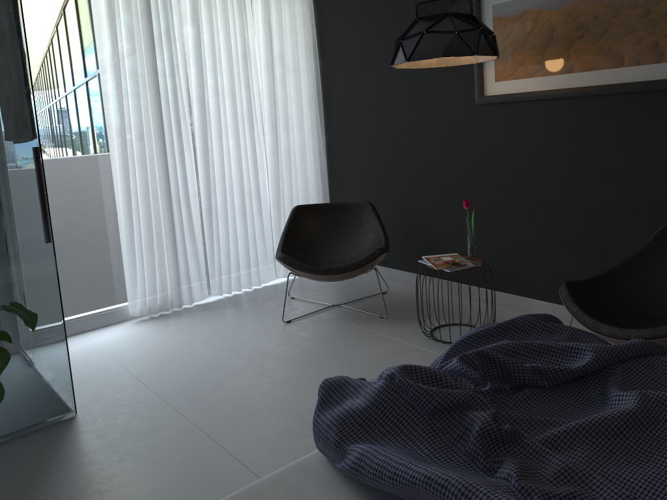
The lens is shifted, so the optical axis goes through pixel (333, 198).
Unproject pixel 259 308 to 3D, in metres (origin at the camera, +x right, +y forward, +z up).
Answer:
(-0.53, 4.13, -0.79)

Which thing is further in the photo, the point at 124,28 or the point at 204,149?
the point at 204,149

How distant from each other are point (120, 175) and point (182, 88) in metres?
0.77

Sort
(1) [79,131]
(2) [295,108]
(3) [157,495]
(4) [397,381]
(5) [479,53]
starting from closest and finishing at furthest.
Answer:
(4) [397,381] < (3) [157,495] < (5) [479,53] < (1) [79,131] < (2) [295,108]

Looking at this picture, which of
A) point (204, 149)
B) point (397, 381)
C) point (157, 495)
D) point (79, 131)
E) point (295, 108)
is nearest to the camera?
point (397, 381)

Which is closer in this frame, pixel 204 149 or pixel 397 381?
pixel 397 381

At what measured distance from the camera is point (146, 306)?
4071 mm

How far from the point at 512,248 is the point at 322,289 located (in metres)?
1.53

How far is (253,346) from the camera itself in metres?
3.42

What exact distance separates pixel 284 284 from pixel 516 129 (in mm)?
2225

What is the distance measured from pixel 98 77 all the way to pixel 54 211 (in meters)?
0.94

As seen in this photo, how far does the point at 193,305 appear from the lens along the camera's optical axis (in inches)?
169

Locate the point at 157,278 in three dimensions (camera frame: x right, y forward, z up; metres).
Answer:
(-1.27, 4.14, -0.58)

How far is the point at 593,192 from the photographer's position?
3.22 meters

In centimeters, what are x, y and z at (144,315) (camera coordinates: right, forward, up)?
(-134, 407, -83)

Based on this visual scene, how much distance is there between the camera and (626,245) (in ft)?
10.2

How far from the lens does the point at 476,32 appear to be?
9.63ft

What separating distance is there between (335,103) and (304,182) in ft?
2.34

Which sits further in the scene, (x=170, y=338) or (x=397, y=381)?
(x=170, y=338)

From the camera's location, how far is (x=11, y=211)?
2.50 meters

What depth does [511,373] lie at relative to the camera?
1.53 m

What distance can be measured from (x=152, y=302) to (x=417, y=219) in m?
2.02

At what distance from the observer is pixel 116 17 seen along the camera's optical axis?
384cm
